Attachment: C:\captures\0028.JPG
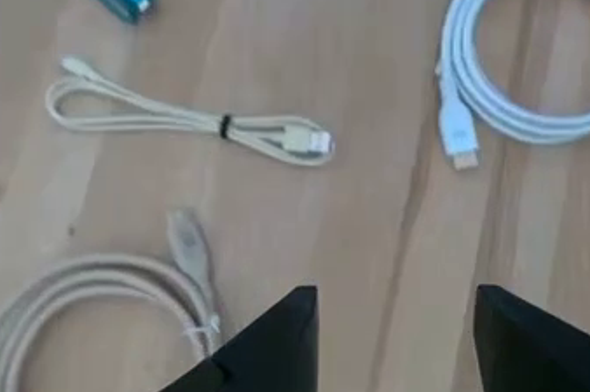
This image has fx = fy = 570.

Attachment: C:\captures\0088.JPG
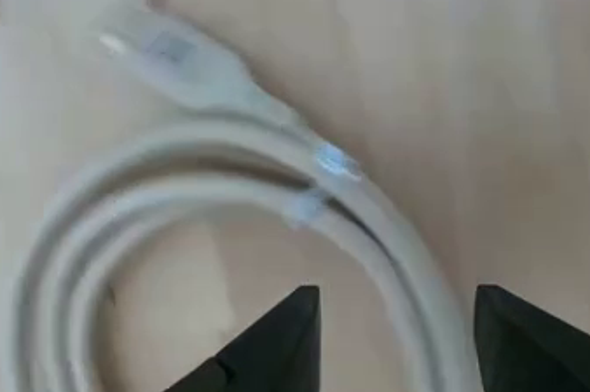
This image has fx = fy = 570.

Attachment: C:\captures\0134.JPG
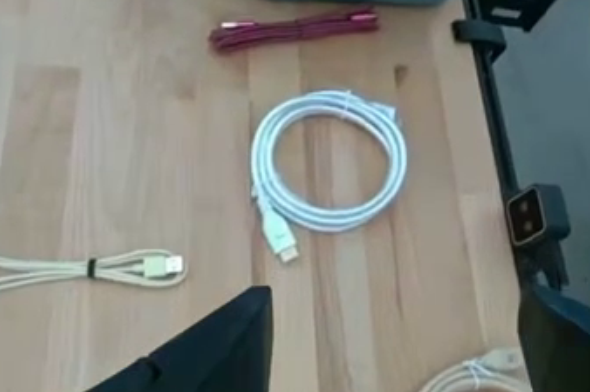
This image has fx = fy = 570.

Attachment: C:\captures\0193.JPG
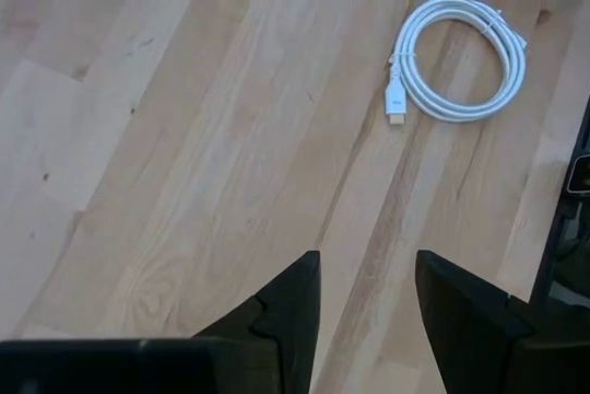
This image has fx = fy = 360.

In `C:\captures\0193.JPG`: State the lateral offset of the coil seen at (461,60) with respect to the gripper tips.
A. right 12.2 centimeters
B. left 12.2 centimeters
A.
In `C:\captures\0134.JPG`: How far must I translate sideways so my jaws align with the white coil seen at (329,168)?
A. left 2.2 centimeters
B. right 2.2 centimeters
A.
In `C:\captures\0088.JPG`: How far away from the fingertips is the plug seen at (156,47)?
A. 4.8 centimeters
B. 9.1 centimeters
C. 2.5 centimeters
B.
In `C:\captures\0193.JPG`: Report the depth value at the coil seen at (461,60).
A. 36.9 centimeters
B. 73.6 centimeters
A.
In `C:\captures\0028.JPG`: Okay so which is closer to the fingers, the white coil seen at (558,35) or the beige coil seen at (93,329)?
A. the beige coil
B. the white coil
A.
